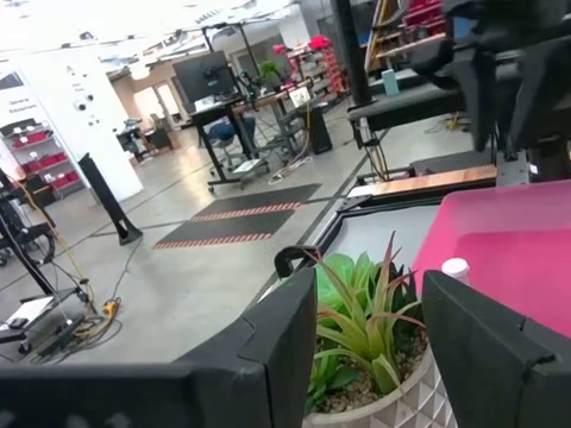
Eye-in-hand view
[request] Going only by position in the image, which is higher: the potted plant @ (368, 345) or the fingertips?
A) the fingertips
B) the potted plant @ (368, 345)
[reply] A
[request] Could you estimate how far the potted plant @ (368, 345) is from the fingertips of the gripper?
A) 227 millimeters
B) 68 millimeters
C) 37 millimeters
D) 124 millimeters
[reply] D
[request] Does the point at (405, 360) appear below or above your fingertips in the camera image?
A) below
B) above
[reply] A
